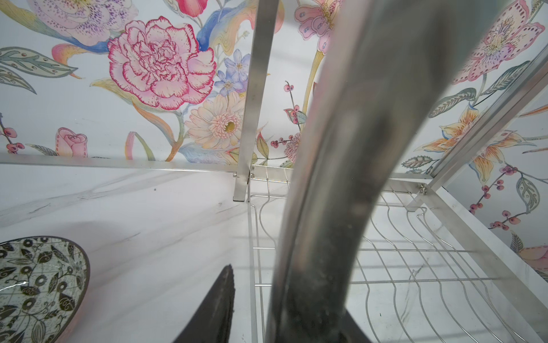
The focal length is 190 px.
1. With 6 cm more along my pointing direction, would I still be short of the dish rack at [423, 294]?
yes
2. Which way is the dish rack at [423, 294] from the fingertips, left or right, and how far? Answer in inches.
Measured left/right from the fingertips, the dish rack at [423, 294] sits 9.1 in to the right.
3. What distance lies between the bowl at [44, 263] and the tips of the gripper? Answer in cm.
From the fingertips, the distance to the bowl at [44, 263] comes to 25.1 cm.
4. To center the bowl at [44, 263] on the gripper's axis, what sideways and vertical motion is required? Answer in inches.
Aligning the claw with the bowl at [44, 263] in gripper coordinates takes 8.9 in to the left and 3.2 in down.
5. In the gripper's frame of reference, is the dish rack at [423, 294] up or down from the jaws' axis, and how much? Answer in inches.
For the arm to point straight at the dish rack at [423, 294], its up/down shift in the end effector's frame is 8.0 in down.
